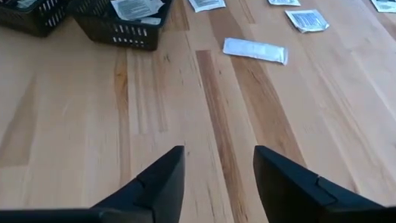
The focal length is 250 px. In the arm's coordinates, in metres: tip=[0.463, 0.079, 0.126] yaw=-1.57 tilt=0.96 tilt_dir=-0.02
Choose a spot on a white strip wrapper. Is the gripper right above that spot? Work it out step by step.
White strip wrapper: pixel (254, 49)
Where the gripper would land: (207, 216)
Gap right in the picture ≈ 0.067 m
Gap up in the picture ≈ 0.215 m
Picture right, in the arm's axes = (cos(yaw), sin(yaw)) = (cos(-1.57), sin(-1.57)) = (0.001, -1.000)
Picture up, in the arm's axes = (-sin(yaw), cos(yaw)) = (1.000, 0.001)
Move = gap right · picture right + gap up · picture up = 0.067 · (0.001, -1.000) + 0.215 · (1.000, 0.001) = (0.215, -0.067) m
Target = tip + move = (0.463, 0.079) + (0.215, -0.067) = (0.678, 0.012) m
Distance to move = √(0.215² + (-0.067)²) = 0.225 m
Lined up (within 0.02 m)? 0.225 ≥ 0.02, so no
